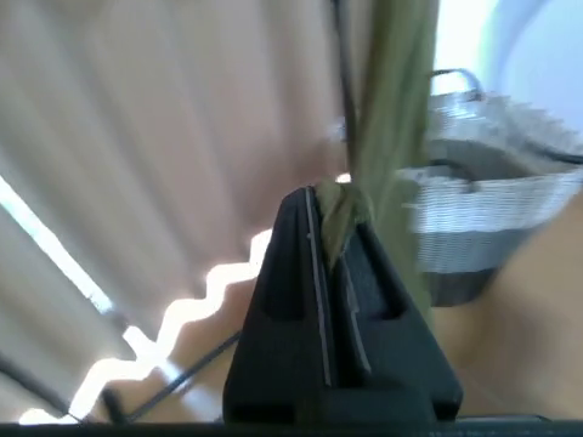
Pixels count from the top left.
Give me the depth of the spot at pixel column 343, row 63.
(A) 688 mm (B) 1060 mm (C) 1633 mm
B
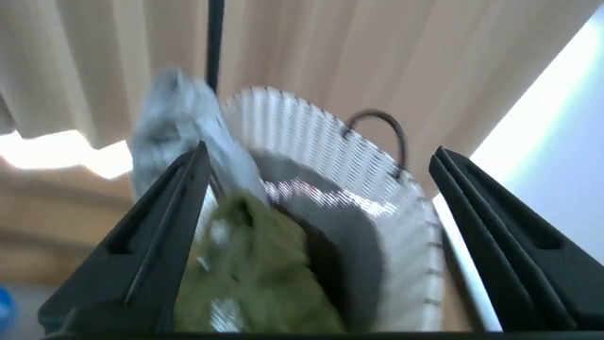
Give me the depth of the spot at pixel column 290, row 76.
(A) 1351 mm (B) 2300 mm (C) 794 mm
C
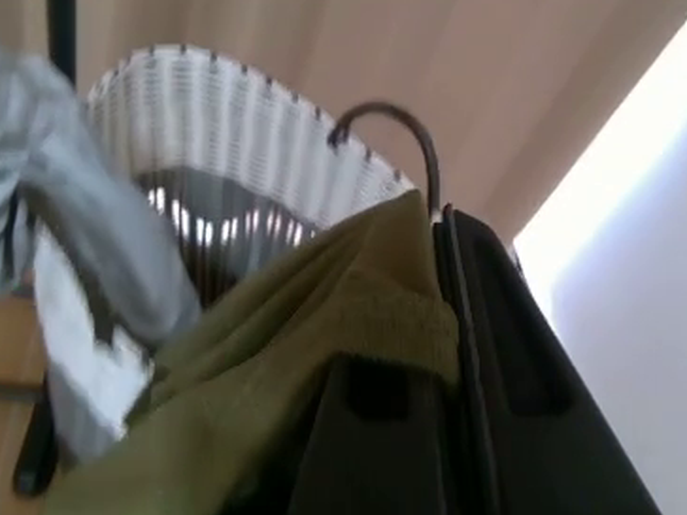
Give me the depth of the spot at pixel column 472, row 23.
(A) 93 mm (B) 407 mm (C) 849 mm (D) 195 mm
C
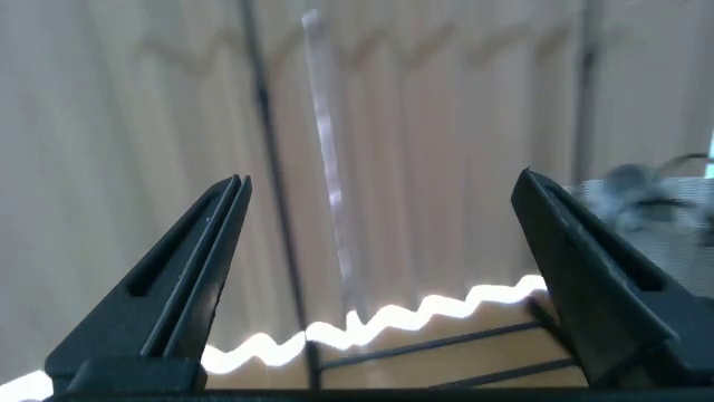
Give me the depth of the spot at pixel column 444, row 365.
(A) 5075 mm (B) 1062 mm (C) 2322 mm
B
